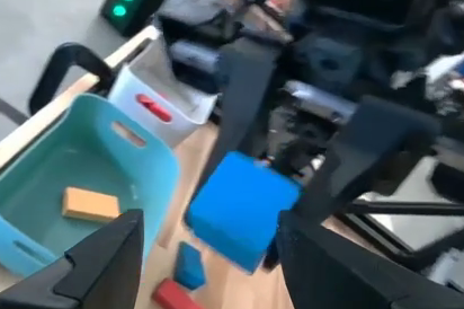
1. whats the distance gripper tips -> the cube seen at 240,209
35 mm
